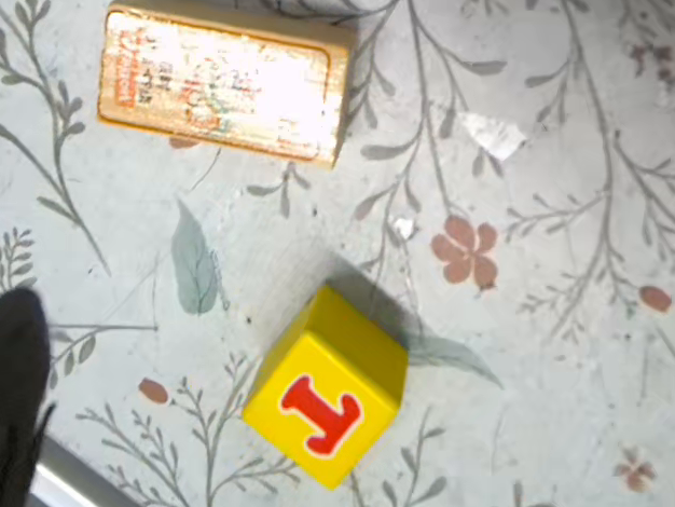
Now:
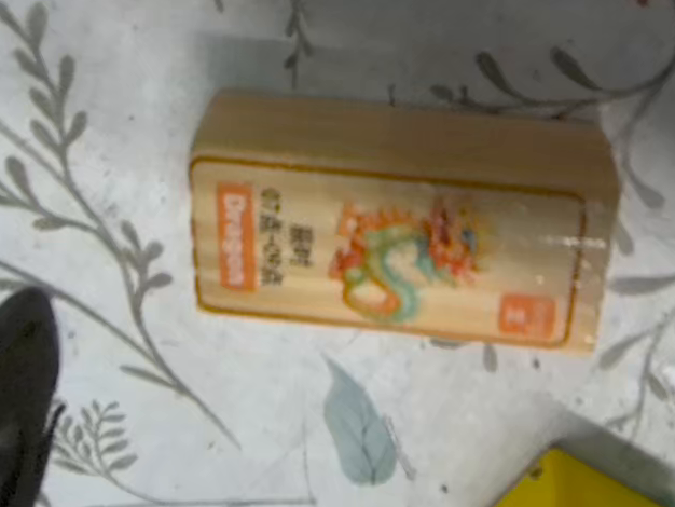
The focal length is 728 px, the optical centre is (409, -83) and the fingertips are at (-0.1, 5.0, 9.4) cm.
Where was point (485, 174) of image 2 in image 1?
[275, 35]
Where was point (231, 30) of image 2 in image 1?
out of view
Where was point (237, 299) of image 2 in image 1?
[122, 112]
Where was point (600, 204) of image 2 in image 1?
[340, 58]
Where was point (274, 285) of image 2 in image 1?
[145, 103]
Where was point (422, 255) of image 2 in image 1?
[235, 87]
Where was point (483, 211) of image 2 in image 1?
[272, 58]
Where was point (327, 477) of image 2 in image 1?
[167, 305]
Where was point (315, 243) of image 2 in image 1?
[173, 75]
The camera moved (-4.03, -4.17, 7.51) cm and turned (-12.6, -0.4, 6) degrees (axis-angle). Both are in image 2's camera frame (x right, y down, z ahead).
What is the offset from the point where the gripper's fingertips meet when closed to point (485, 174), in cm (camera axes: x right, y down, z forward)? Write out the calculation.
In image 1: (275, 35)
Lens distortion: small
Without the rotation = (275, 35) rotated by (12.6, 0.4, -6) degrees = (287, -113)
Shift in y = -113 - 174 = -287 px
Pixels from centre = -113 - (-83) = -30 px
Depth = (focal length * move down - pixels from centre * move ahead) / shift = (728 * (-4.17) - (-30) * 7.51) / (-287) = (-3035.76 - (-225.3)) / (-287) = -2810.46 / (-287) = 9.8 cm
Right of the camera: about 1.0 cm
Down from the camera: about 3.3 cm
Offset = (right, down, depth) - fingertips = (1.0, 3.3, 9.8) - (-0.1, 5.0, 9.4) = (1.1, -1.7, 0.4) cm
Is that point where the fingertips would close? maybe
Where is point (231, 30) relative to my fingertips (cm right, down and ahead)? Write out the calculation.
In image 1: out of view, so can't triangulate
Depth: about 11.1 cm
Right of the camera = (x - centre x) * depth / focal length = (231 - 409) * 11.1 / 728 = -2.7 cm
Down from the camera = (y - centre y) * depth / focal length = (30 - (-83)) * 11.1 / 728 = 1.7 cm
Offset = (right, down, depth) - fingertips = (-2.7, 1.7, 11.1) - (-0.1, 5.0, 9.4) = (-2.6, -3.3, 1.7) cm
Is that point where the fingertips would close? no
